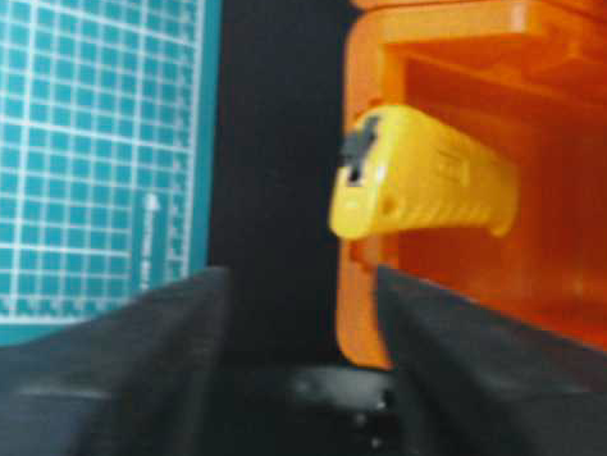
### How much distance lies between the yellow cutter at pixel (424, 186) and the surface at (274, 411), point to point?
20.7cm

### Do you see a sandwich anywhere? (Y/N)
N

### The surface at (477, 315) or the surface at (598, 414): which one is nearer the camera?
the surface at (598, 414)

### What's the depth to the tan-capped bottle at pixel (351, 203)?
I don't see a tan-capped bottle.

